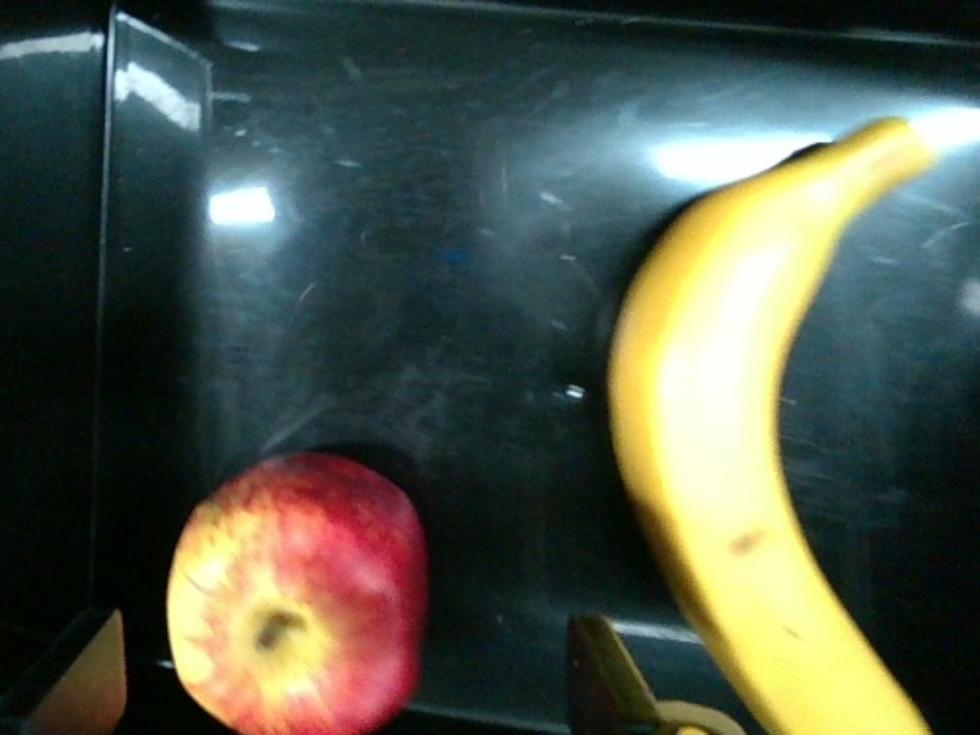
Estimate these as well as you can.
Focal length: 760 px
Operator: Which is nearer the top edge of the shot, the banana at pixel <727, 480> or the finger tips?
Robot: the banana at pixel <727, 480>
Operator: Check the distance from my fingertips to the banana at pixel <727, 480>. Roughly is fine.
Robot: approximately 4 in
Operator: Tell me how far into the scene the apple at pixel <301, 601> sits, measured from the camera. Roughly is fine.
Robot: approximately 7 in
